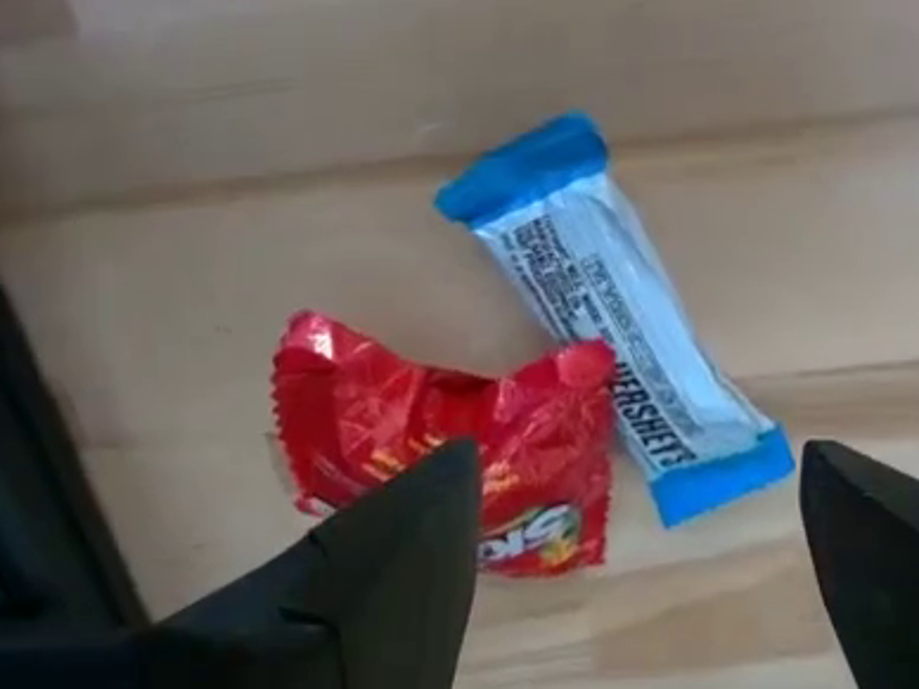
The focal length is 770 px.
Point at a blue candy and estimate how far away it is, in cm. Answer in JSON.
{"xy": [617, 313], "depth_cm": 14.8}
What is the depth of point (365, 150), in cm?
15.1
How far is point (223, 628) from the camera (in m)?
0.056
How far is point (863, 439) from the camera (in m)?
0.181
